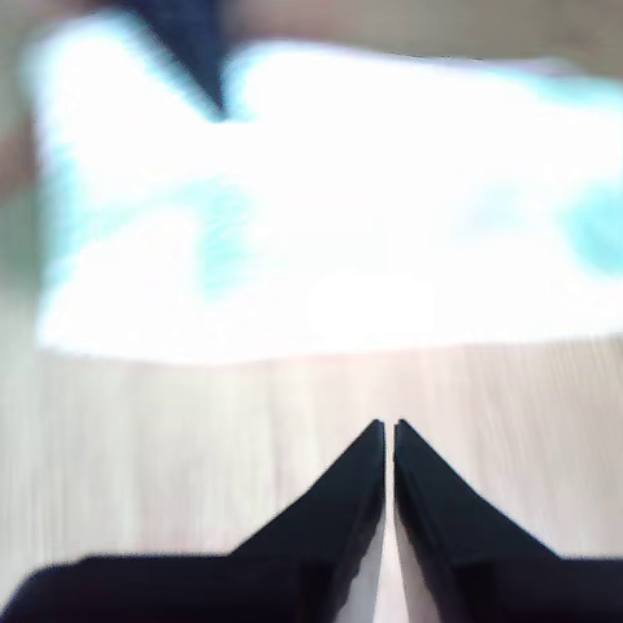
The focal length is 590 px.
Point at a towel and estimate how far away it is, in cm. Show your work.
Position in the image: (378, 201)
Opposite edges: (342, 47), (357, 350)
Span in pixels = √((357 − 342)² + (350 − 47)²) = 303 px
Actual span ≈ 13.1 cm
Depth = focal length × actual span ÷ span in pixels = 590 × 13.1 ÷ 303 = 25.5 cm
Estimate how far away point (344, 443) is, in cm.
21.7
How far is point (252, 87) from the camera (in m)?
0.23
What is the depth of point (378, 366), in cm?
22.8
